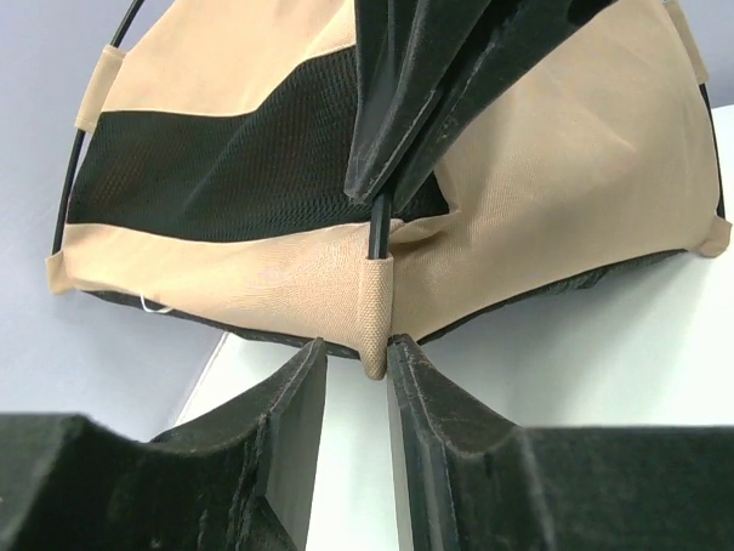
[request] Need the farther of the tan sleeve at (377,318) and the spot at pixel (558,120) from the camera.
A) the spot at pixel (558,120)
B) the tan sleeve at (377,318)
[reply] A
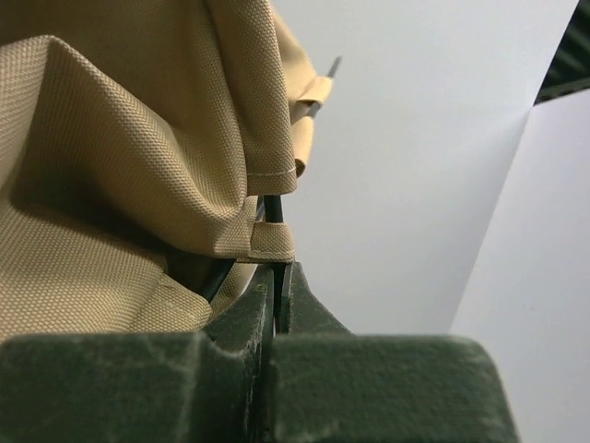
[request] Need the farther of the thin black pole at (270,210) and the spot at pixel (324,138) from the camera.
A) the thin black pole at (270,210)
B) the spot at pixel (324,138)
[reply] B
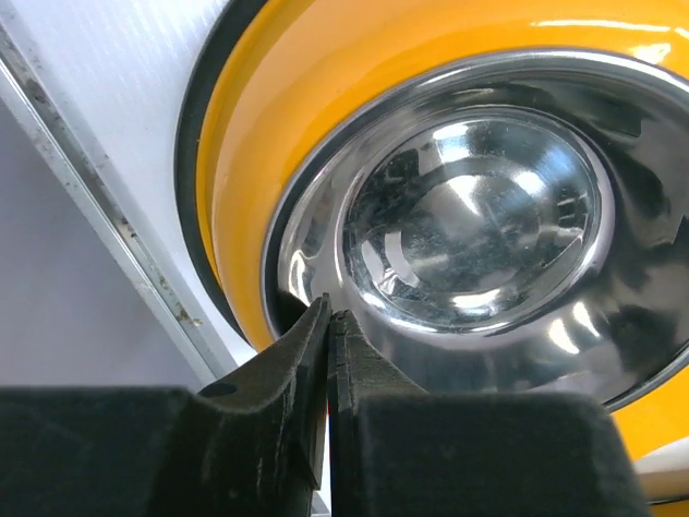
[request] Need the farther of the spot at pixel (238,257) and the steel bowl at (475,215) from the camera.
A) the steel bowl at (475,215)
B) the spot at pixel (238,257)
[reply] A
